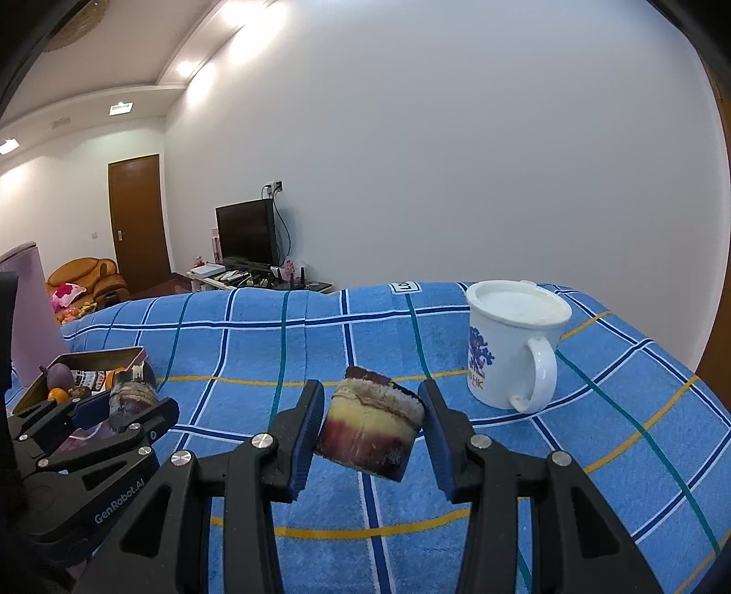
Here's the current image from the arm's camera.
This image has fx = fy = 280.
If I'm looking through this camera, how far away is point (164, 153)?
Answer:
283.3 centimetres, roughly.
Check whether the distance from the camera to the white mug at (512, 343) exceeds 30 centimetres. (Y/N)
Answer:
N.
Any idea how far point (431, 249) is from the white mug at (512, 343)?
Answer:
The distance is about 107.1 centimetres.
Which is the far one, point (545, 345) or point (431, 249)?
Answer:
The farther one is point (431, 249).
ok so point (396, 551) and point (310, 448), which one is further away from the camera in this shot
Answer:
It's point (396, 551).
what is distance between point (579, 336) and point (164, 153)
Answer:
roughly 485.4 centimetres
